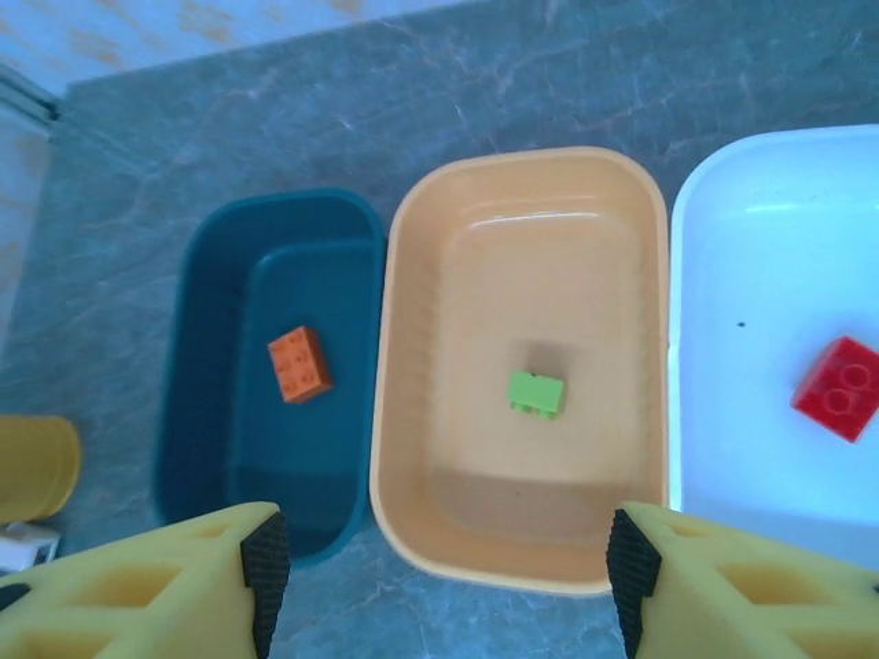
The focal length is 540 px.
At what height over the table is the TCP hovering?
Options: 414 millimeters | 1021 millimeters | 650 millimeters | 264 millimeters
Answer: 264 millimeters
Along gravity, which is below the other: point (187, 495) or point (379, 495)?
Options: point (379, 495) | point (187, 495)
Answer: point (187, 495)
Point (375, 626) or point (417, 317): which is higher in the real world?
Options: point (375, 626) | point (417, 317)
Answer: point (417, 317)
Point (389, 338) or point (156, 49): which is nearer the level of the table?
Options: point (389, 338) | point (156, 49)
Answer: point (156, 49)
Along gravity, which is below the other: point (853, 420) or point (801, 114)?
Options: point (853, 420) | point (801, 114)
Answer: point (801, 114)
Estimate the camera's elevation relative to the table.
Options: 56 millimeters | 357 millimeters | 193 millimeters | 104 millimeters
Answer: 357 millimeters
